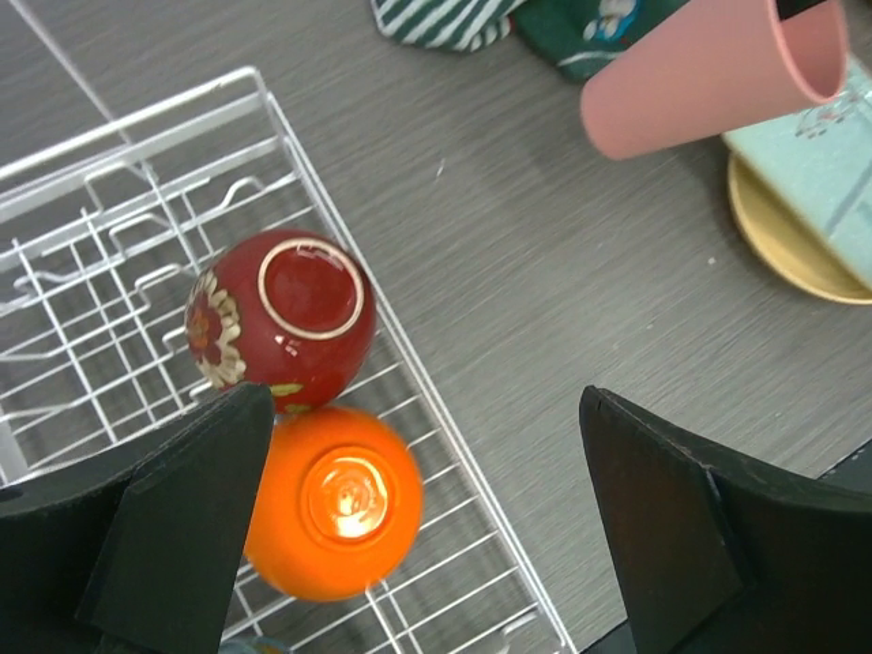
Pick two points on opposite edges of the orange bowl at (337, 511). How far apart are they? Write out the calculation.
Actual size ≈ 10.9 cm
Edges: (314, 601), (364, 412)
Size in pixels = √((364 − 314)² + (601 − 412)²) = 196 px
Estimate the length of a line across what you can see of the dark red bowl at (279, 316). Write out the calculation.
Actual size ≈ 10.4 cm
Edges: (195, 283), (368, 350)
Size in pixels = √((368 − 195)² + (350 − 283)²) = 186 px
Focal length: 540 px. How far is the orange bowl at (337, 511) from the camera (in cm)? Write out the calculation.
Distance = focal length × actual size / size in pixels = 540 × 10.9 / 196 = 30.0 cm
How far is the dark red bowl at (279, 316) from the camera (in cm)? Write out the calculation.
Distance = focal length × actual size / size in pixels = 540 × 10.4 / 186 = 30.2 cm
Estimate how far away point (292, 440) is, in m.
0.304
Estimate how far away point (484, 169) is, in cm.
44.7
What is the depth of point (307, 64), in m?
0.452
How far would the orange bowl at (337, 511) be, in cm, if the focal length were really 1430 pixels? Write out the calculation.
Distance = focal length × actual size / size in pixels = 1430 × 10.9 / 196 = 79.5 cm
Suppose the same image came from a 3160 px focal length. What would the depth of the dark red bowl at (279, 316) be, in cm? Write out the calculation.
Distance = focal length × actual size / size in pixels = 3160 × 10.4 / 186 = 176.7 cm
